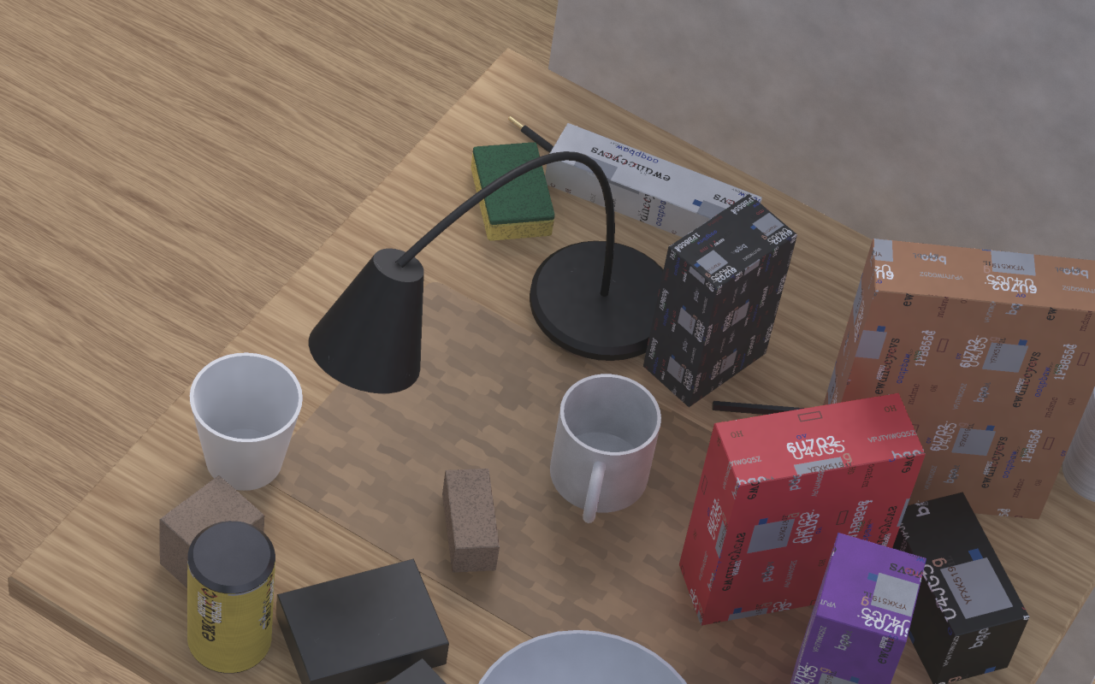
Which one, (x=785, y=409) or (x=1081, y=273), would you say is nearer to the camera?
(x=1081, y=273)

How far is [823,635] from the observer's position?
6.794 ft

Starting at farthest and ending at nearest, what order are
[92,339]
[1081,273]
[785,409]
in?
[92,339]
[785,409]
[1081,273]

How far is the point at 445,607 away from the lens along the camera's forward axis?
2245 mm

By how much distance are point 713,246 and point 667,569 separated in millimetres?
268

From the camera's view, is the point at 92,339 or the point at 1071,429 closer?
the point at 1071,429

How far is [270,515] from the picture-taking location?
2.28 metres

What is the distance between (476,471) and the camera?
7.504 ft

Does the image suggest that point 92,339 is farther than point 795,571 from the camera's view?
Yes

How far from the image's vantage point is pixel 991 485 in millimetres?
2324

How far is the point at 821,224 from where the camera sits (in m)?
2.54

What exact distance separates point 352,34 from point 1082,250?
161.0 cm

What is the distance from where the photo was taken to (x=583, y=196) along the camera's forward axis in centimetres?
253.0

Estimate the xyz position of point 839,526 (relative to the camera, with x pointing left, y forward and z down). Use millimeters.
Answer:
(-229, 2193, 145)

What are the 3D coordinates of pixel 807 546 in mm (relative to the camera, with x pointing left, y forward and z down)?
(-206, 2205, 162)

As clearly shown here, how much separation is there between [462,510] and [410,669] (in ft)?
0.52

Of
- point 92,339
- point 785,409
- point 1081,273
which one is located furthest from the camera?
point 92,339

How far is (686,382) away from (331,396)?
0.990 ft

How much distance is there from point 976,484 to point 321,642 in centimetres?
56.6

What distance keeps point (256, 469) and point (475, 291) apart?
29.4 centimetres

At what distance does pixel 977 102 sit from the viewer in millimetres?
2520

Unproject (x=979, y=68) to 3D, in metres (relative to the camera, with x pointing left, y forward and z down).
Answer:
(-0.386, 2.492, -0.244)

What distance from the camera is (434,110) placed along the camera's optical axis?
386.6 centimetres
